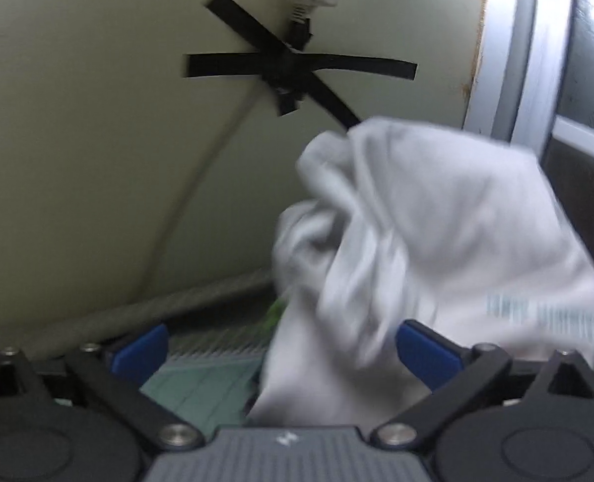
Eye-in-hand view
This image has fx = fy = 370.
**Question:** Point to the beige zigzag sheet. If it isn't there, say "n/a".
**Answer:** n/a

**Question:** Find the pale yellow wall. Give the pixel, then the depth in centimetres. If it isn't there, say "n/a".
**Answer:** (31, 96), 20.7 cm

